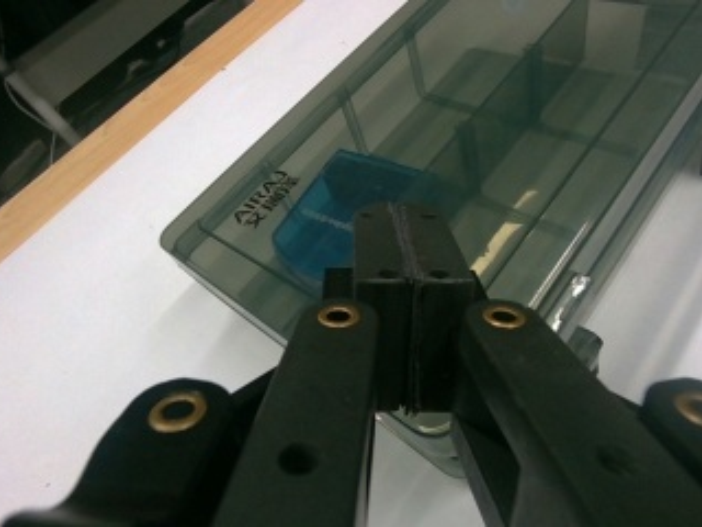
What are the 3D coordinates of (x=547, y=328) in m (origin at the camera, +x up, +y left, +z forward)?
(-0.010, -0.031, 0.074)

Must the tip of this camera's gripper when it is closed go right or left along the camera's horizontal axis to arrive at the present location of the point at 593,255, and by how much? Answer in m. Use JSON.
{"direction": "right", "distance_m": 0.054}

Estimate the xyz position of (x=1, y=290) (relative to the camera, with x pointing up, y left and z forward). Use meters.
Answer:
(-0.015, 0.194, 0.267)

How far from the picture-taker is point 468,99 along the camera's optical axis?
240 mm

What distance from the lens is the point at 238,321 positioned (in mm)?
205

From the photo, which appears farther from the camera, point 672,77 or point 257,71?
point 257,71

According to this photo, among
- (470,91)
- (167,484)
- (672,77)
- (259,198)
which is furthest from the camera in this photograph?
(470,91)

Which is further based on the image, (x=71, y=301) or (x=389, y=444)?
(x=71, y=301)

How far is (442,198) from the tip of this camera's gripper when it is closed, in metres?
0.08

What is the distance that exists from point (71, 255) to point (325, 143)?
16.0 centimetres

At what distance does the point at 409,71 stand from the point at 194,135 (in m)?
0.14

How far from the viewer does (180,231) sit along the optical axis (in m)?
0.18

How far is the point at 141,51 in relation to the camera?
1937 mm

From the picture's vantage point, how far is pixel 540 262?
4.41 inches

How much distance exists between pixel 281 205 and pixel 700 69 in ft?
0.49

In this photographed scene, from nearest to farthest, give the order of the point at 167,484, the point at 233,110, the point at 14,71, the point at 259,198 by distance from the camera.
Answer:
the point at 167,484
the point at 259,198
the point at 233,110
the point at 14,71

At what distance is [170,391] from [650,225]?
0.575 feet

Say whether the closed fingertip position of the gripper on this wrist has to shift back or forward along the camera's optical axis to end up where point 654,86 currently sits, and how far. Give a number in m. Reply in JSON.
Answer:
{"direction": "forward", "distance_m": 0.026}

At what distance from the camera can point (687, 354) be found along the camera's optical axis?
0.471ft

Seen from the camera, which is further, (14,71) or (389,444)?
(14,71)

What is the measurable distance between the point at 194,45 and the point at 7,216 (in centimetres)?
180.3

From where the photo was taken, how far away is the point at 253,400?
7.1 cm

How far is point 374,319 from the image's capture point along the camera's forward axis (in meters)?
0.08

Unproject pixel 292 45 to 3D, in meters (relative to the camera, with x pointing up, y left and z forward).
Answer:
(0.150, 0.040, 0.327)

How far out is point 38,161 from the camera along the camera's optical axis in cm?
175.1

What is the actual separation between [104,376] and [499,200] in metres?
0.19

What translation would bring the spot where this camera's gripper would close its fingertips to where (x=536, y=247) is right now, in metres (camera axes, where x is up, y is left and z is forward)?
(-0.001, -0.038, 0.008)
